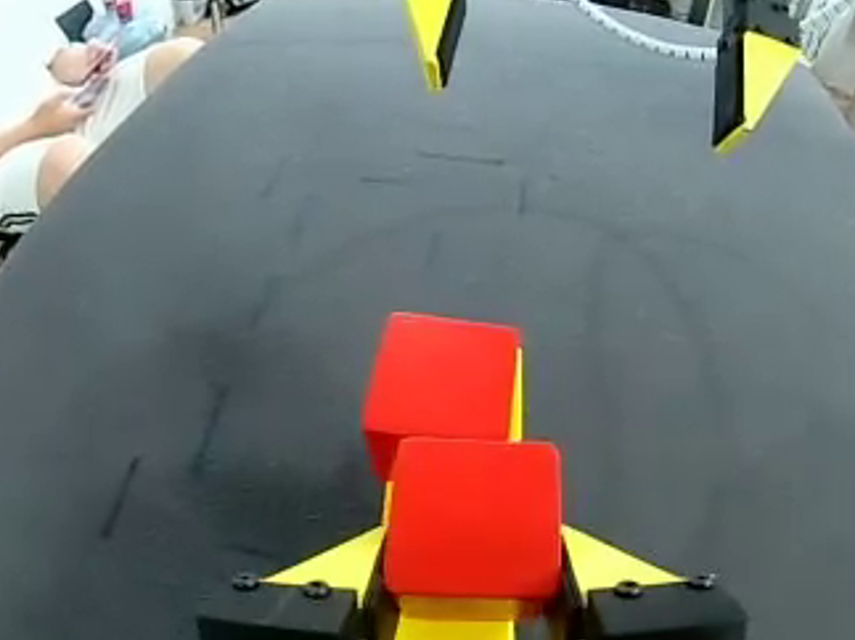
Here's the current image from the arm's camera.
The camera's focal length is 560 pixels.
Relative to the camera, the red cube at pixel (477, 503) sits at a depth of 9.5 cm.
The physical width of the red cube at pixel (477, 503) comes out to 3.0 cm.
